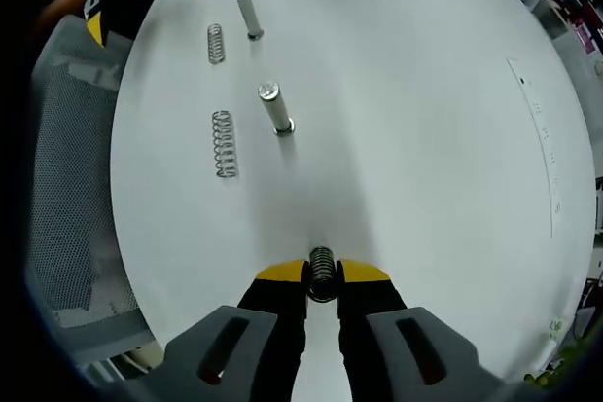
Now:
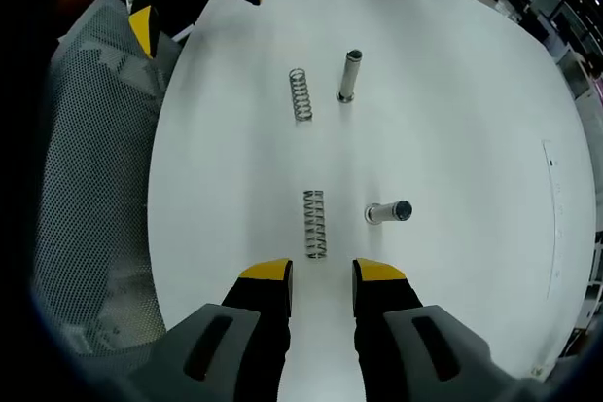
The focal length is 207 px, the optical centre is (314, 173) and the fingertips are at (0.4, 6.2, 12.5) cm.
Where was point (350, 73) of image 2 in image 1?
[244, 10]
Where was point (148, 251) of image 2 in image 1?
[114, 230]
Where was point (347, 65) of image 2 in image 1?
[239, 4]
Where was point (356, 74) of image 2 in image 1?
[253, 10]
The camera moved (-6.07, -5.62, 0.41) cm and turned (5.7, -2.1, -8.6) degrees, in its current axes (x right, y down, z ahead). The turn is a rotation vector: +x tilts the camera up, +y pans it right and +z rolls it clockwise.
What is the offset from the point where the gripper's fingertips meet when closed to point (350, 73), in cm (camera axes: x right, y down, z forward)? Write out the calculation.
Match in image 1: (244, 10)
Lens distortion: too large to triangulate
Depth ≈ 14.4 cm
Right of the camera ≈ 2.8 cm
Down from the camera ≈ -7.7 cm
Offset = (right, down, depth) − fingertips = (2.8, -7.7, 14.4) − (0.4, 6.2, 12.5) = (2.4, -13.9, 1.9) cm
Between the fingers? no
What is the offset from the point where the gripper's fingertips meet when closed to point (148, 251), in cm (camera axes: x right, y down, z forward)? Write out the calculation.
Match in image 1: (114, 230)
Lens distortion: too large to triangulate
Depth ≈ 17.7 cm
Right of the camera ≈ -20.3 cm
Down from the camera ≈ 9.5 cm
Offset = (right, down, depth) − fingertips = (-20.3, 9.5, 17.7) − (0.4, 6.2, 12.5) = (-20.7, 3.3, 5.2) cm
Between the fingers? no
